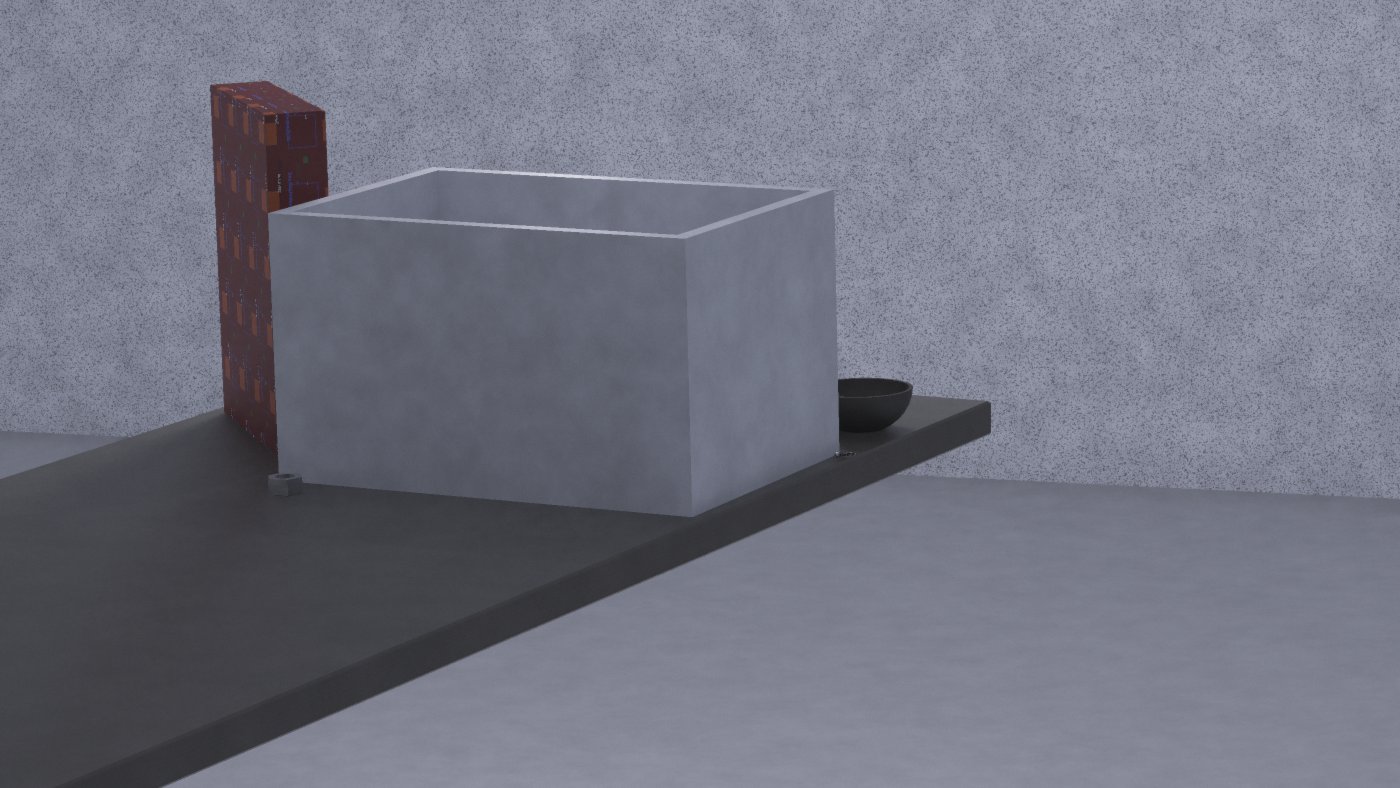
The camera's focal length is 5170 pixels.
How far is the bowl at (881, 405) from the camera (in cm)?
448.6
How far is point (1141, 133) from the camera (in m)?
7.35
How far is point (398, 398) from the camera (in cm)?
413.6
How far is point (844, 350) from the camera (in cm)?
756.2
